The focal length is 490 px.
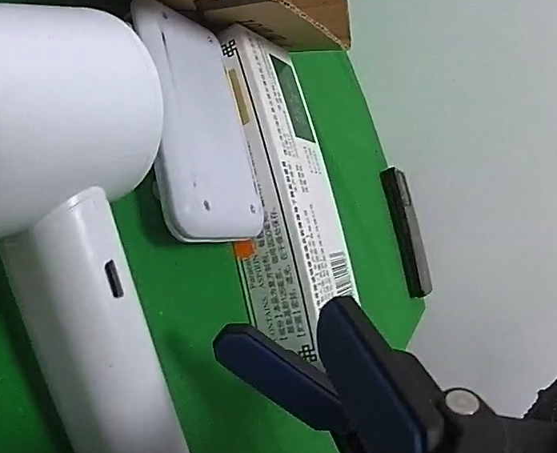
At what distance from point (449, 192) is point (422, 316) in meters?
0.181

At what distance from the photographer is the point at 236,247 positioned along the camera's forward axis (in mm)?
243

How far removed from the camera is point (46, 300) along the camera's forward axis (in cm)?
10.9

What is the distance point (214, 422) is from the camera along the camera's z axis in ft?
0.645

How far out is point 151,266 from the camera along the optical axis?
18.5 cm

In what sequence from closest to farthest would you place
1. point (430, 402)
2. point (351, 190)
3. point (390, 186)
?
point (430, 402)
point (351, 190)
point (390, 186)

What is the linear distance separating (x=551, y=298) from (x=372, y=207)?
1.090 feet

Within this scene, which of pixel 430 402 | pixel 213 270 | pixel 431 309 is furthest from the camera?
pixel 431 309

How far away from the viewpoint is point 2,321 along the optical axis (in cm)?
12.1

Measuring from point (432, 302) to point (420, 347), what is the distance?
0.233ft

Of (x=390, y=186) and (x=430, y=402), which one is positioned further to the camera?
(x=390, y=186)

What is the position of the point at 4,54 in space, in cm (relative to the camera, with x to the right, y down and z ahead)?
(-5.4, -3.4, 8.4)

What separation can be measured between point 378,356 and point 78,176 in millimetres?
78

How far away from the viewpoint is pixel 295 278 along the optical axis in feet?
0.762

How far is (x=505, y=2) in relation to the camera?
2.025 ft

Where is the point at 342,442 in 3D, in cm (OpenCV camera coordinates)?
(2.5, 7.3, 15.7)

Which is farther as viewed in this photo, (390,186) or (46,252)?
(390,186)

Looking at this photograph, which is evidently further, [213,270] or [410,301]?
[410,301]

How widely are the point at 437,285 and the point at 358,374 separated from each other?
63.4 cm

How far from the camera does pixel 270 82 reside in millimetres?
249

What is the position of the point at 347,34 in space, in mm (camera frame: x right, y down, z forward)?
(49, -120, 299)

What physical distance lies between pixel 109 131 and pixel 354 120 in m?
0.493

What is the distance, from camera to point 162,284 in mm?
188
